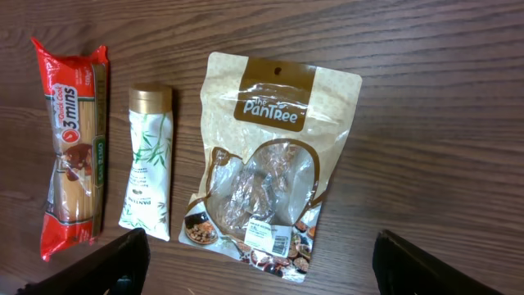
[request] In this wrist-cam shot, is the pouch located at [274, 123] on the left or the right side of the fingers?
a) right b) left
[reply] a
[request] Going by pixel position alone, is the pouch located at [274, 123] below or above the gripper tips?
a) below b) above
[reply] b
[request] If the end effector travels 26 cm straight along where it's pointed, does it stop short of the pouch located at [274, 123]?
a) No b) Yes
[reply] a
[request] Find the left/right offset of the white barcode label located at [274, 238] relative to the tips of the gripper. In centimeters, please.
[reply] 1.5 cm right
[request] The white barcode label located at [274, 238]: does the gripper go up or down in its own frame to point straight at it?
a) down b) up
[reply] a
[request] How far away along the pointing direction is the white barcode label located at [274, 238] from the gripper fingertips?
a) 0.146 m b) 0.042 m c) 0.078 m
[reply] a
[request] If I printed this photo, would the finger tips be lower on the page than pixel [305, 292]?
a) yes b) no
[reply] b
